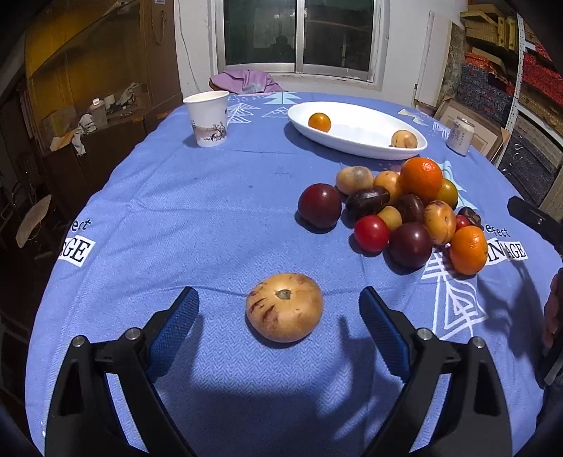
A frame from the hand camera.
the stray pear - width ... 0.045 m.
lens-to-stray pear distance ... 0.110 m.
